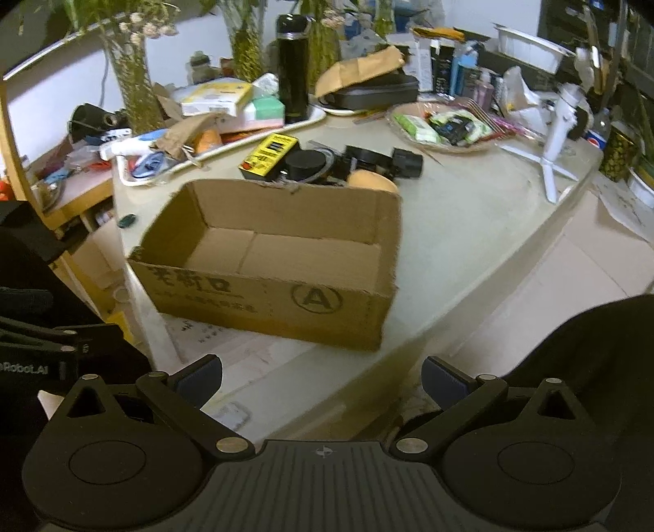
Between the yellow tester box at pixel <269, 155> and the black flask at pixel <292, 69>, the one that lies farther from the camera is the black flask.
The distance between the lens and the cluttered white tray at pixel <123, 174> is 44 cm.
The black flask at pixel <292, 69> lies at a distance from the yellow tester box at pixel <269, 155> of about 24 cm.
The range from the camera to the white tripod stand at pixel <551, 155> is 44 cm.
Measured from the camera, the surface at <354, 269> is 32 cm away.
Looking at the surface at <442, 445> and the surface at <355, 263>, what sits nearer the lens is the surface at <442, 445>.
